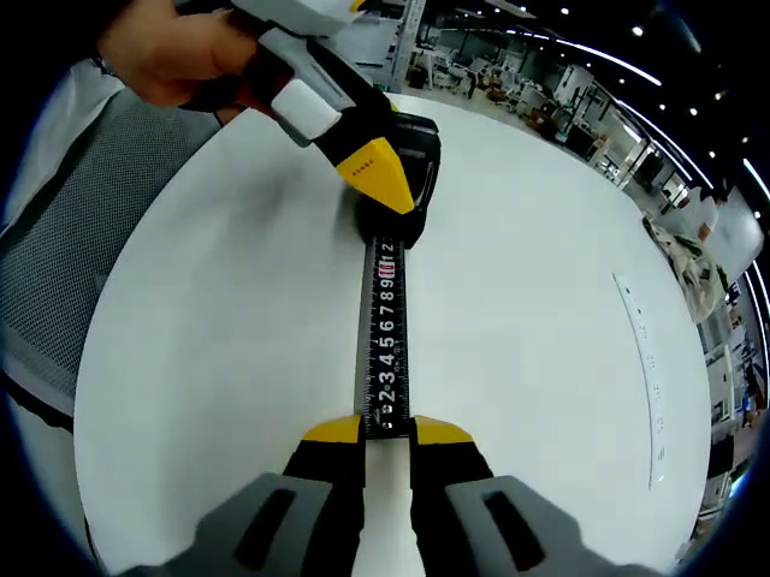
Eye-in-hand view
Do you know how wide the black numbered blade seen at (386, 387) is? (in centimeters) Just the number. 2.2
